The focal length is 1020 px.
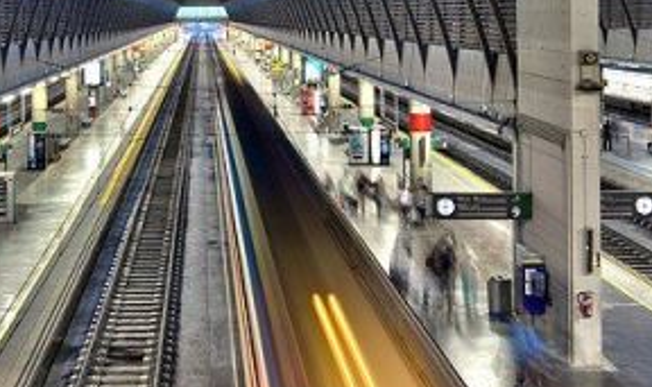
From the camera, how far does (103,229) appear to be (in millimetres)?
32513

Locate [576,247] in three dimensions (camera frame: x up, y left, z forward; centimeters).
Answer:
(-102, -466, 1994)

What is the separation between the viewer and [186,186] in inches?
1666

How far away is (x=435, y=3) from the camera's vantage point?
3250 centimetres

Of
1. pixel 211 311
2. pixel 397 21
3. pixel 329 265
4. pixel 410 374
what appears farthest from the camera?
pixel 397 21

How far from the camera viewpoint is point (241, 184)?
4142 centimetres

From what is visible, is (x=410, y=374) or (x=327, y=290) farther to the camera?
(x=327, y=290)

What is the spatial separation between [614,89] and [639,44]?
599 inches

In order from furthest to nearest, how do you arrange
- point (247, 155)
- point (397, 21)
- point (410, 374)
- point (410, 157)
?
point (247, 155) → point (397, 21) → point (410, 157) → point (410, 374)

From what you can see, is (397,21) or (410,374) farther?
(397,21)

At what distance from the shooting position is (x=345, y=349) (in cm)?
2008

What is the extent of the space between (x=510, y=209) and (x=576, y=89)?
3.52m

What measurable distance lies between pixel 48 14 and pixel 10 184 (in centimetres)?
2087

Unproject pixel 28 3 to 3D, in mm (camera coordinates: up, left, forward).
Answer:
(8614, 13431, 44837)

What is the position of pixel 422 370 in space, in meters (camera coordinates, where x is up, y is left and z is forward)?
(-3.25, -1.74, 19.14)

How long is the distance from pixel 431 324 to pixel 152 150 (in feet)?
112

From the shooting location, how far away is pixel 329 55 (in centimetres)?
6644

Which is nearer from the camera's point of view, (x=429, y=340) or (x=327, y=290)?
(x=429, y=340)

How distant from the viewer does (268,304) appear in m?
23.3

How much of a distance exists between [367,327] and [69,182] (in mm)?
23197

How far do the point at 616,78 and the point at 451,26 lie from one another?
1092 inches

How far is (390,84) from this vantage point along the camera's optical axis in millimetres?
42101

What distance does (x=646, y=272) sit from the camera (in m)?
27.2
